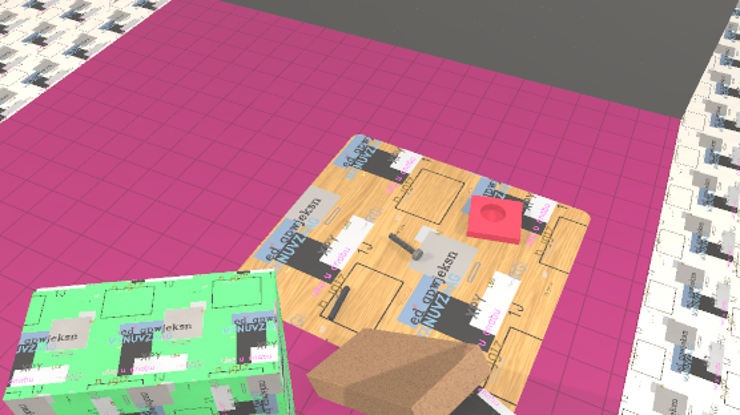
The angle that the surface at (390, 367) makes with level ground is 42°.
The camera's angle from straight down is 45°.
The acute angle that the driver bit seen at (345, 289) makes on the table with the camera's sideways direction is 68°.
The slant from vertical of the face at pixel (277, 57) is 90°.
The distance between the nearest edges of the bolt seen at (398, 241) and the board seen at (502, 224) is 0.067 meters.
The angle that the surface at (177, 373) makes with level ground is 0°.
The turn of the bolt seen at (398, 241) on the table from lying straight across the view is 44°.
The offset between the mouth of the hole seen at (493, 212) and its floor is 0.010 meters.
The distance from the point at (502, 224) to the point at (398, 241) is 0.137 meters.
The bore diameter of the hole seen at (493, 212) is 0.033 meters.
